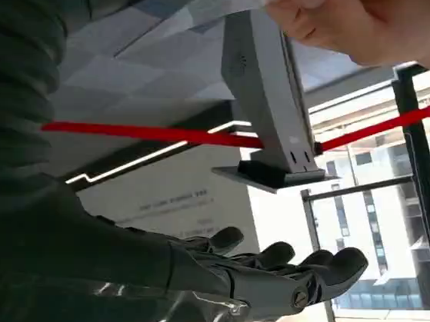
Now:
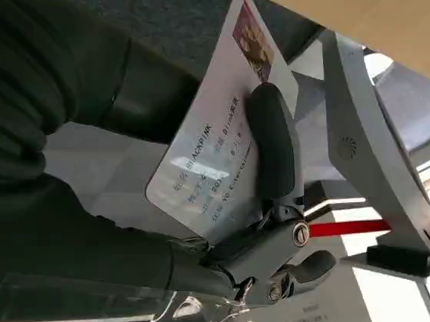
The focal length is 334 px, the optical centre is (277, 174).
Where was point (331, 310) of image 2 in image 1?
[223, 223]
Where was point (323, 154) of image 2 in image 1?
hidden
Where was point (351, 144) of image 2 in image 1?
[242, 62]
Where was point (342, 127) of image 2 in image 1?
[237, 44]
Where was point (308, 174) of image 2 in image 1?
[217, 92]
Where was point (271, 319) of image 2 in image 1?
[165, 228]
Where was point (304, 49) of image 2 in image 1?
out of view
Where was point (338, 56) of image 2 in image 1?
out of view
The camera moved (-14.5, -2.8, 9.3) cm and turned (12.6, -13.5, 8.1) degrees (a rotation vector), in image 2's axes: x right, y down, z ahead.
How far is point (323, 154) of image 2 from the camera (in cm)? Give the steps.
In image 1: hidden, so can't triangulate
Estimated depth ≈ 267.4 cm
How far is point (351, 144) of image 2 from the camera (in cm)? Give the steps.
In image 1: (242, 62)
Lens distortion: small
Corrected for the turn = (242, 62) rotated by (-12.6, 13.5, -8.1) degrees = (311, 140)
Parallax in x = 311 - 351 = -40 px
Pixels from centre = 311 - 277 = 34 px
Depth = (focal length · move right - pixels from centre · move ahead) / parallax = (334 · (-14.5) - 34 · 9.3) / (-40) = (-4843 - 316.2) / (-40) = -5159.2 / (-40) = 129.0 cm
